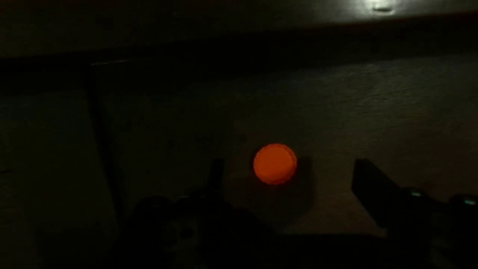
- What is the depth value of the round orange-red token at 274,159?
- ~20.4cm
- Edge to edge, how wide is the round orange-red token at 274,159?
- ~3.2cm
